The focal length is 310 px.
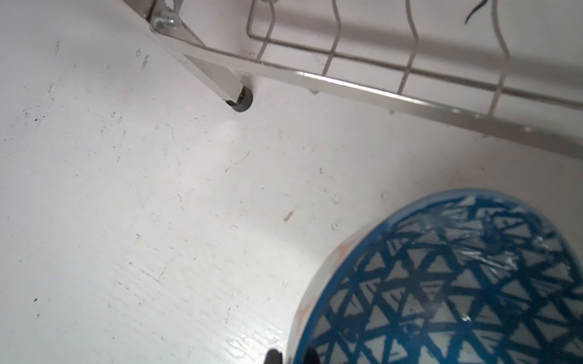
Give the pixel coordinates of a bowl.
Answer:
(450, 335)

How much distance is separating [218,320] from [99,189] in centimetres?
13.2

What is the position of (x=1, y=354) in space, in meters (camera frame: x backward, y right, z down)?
(-0.248, -0.231, 0.129)

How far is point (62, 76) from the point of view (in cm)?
26.4

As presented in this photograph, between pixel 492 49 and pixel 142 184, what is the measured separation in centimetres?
22.9

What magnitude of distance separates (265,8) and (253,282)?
0.544 ft

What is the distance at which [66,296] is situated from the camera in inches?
9.23

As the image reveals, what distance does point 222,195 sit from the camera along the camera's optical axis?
0.20m

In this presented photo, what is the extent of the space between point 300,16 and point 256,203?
0.372ft

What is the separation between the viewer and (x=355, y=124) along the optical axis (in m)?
0.18

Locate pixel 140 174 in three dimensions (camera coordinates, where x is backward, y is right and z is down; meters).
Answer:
(-0.226, -0.109, -0.005)

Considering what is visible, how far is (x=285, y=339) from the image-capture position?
180 millimetres

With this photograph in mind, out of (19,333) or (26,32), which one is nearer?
(19,333)

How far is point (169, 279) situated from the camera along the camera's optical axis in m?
0.21

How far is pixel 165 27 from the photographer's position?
13.0 cm

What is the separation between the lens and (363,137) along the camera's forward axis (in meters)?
0.18

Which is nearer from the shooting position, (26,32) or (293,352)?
(293,352)

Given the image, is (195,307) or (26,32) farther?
(26,32)
